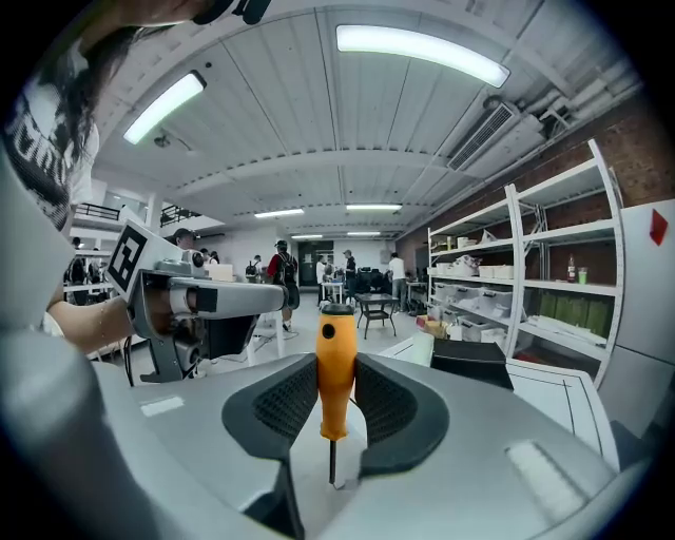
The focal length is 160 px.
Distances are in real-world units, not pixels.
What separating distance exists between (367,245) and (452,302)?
3.81 metres

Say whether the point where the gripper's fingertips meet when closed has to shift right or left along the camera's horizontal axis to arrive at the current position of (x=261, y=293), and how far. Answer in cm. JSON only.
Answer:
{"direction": "left", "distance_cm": 5.9}

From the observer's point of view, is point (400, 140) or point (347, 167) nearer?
point (400, 140)

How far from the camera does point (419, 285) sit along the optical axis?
4.27 meters

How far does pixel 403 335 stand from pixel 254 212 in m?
4.93

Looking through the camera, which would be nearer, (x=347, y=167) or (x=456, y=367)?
(x=456, y=367)

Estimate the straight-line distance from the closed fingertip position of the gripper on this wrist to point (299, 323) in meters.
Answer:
3.40

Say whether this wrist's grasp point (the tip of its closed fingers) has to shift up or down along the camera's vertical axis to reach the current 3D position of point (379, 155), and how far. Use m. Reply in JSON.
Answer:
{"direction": "up", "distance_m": 1.836}

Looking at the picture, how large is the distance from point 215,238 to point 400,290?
243.63 inches

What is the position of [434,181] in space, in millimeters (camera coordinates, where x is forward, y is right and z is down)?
(2747, 2017, -1900)

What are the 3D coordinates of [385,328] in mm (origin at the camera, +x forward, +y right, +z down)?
(2958, 952, 1082)

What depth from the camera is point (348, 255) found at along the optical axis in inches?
183.37

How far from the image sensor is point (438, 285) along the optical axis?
256.2cm

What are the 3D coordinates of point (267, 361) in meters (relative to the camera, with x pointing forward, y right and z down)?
(1.780, -0.879, 1.115)

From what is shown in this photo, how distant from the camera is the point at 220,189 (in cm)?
271.8

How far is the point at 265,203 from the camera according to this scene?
3.74 m

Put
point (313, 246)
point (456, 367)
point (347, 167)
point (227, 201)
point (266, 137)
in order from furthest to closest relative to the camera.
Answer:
point (313, 246) > point (227, 201) > point (347, 167) > point (266, 137) > point (456, 367)

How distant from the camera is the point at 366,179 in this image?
114.58 inches

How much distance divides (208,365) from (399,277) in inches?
167.25

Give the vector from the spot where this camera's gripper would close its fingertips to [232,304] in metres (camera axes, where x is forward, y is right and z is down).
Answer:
(0.011, -0.080, -0.027)

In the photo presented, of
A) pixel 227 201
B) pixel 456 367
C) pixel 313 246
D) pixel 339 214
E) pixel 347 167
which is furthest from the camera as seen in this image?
pixel 313 246

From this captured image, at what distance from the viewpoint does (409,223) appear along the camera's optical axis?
5.28 metres

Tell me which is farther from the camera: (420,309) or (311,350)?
(420,309)

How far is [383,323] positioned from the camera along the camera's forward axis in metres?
3.13

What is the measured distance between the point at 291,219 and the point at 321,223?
1.02 meters

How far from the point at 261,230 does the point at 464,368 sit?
5.53m

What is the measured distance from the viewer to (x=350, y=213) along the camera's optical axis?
187.38 inches
